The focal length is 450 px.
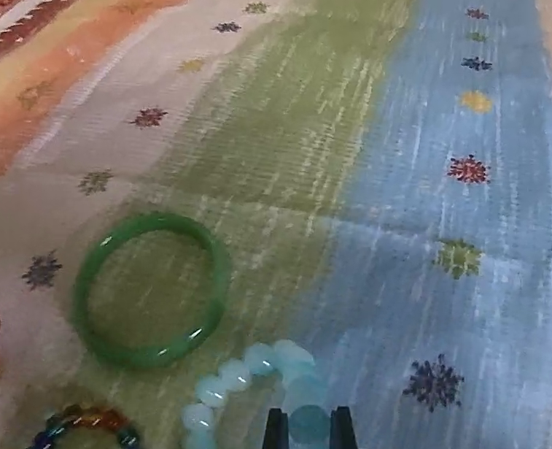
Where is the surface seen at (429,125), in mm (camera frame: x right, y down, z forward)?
(87, -60, 246)

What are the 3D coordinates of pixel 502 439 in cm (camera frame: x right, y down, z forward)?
(8.3, 7.6, 13.5)

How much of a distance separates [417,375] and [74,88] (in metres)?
0.316

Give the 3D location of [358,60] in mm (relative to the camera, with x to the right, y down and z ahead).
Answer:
(54, -116, 296)

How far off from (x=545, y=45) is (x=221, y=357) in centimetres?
36.4

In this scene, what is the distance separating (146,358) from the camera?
173 mm

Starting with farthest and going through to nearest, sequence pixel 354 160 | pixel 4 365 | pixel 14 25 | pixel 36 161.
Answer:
pixel 14 25 → pixel 36 161 → pixel 354 160 → pixel 4 365

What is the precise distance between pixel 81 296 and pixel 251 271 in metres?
0.082

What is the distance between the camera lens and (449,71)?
0.934ft

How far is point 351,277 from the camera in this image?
0.610 ft

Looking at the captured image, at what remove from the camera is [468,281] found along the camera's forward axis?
0.587 feet

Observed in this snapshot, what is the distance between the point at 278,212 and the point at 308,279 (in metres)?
0.040

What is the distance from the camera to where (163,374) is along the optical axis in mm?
168

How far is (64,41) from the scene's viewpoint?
1.284 ft

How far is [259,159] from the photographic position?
0.779 feet

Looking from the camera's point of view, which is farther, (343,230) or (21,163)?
(21,163)

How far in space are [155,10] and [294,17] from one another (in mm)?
145

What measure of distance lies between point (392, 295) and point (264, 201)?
0.077m

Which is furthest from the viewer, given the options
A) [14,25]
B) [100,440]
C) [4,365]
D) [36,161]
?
[14,25]

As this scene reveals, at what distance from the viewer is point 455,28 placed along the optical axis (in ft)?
1.087

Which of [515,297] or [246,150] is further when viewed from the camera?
[246,150]

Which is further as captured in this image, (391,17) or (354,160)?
(391,17)

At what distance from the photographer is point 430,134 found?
0.789 feet
